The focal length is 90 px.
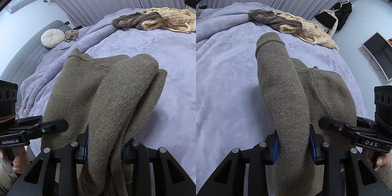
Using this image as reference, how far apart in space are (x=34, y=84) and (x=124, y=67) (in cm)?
77.4

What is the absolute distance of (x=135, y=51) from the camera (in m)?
0.310

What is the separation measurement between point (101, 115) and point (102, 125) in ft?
0.034

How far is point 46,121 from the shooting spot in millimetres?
128

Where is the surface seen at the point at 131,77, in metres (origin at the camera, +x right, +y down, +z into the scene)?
(0.030, -0.019, 0.078)

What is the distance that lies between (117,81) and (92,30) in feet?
2.377

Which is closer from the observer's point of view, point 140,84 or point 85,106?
point 140,84

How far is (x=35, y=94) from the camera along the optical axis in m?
0.565

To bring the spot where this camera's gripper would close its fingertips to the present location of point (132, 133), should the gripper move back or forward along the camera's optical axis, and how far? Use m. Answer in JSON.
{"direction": "back", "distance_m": 0.045}

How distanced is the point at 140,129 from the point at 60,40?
1358 millimetres

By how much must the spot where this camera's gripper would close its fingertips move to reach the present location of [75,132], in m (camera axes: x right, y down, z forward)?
(-0.046, 0.010, 0.010)

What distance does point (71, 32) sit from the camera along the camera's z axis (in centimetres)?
108.6

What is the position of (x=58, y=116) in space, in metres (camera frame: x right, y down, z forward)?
(-0.061, 0.027, 0.131)

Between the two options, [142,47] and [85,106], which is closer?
[85,106]

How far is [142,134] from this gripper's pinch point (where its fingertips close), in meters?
0.097

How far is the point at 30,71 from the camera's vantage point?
91.5cm

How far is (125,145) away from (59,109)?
0.105 metres

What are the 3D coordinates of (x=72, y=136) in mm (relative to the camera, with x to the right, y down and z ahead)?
(-42, 61, 135)

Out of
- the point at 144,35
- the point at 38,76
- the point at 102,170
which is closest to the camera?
the point at 102,170

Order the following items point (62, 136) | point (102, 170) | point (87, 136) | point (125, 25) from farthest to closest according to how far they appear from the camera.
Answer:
1. point (125, 25)
2. point (62, 136)
3. point (87, 136)
4. point (102, 170)

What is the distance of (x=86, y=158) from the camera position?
0.069m

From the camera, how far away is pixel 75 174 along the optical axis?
47mm

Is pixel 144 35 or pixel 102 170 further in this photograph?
pixel 144 35

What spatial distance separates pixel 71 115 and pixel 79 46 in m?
0.537

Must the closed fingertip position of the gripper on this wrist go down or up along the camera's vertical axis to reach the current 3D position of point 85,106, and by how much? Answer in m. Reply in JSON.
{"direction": "up", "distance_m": 0.031}

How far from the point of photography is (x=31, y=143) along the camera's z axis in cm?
37.7

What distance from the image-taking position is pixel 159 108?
0.174 meters
